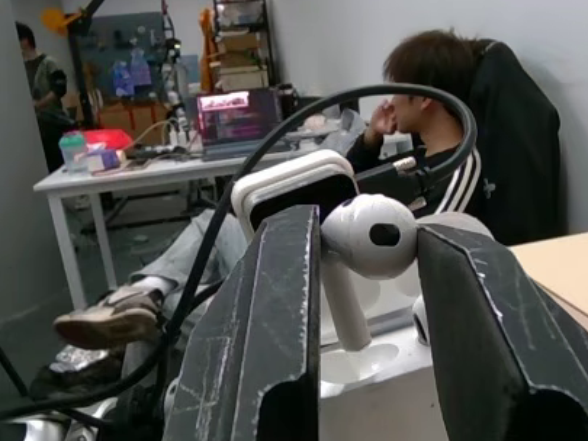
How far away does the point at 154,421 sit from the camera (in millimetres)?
299

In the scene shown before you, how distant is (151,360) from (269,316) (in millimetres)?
231

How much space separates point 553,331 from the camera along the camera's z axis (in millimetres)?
65

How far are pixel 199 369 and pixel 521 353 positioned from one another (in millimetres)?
35

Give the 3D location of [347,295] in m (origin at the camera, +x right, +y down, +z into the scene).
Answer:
(0.012, 0.016, 0.123)

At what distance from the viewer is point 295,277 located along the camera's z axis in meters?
0.072

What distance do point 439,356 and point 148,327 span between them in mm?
981

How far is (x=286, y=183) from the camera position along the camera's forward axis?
19.9 centimetres

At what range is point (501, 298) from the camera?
6.9 cm

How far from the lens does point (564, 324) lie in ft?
0.216

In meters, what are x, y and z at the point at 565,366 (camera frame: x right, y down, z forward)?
(0.030, 0.016, 0.061)

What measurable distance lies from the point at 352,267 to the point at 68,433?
0.274 m

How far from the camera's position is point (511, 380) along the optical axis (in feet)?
0.200

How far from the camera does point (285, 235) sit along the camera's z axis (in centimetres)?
8.3
